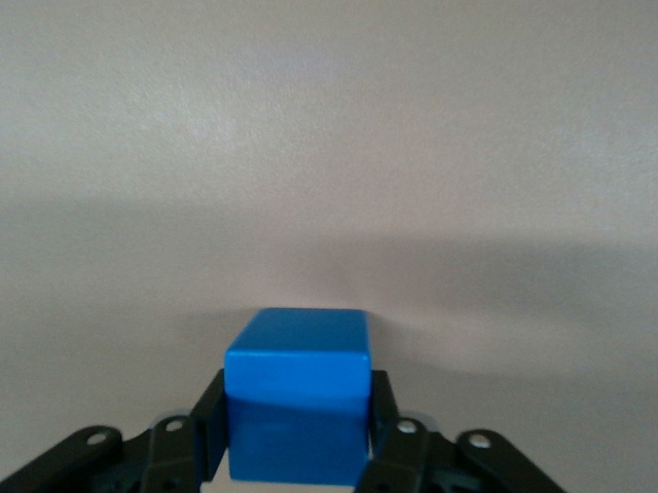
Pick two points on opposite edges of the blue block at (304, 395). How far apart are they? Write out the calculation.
True size ≈ 4.8 cm
Endpoints: (226, 393), (368, 398)
Size in the image = √((368 - 226)² + (398 - 393)²) = 142 px
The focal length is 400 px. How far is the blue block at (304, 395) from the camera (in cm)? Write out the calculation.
Distance from the camera = focal length × true size / size in the image = 400 × 4.8 / 142 = 13.5 cm
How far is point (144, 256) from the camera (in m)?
0.179
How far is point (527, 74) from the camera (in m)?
0.155
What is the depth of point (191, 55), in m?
0.165
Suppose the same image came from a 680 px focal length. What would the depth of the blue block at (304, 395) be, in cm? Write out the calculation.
Distance from the camera = focal length × true size / size in the image = 680 × 4.8 / 142 = 23.0 cm
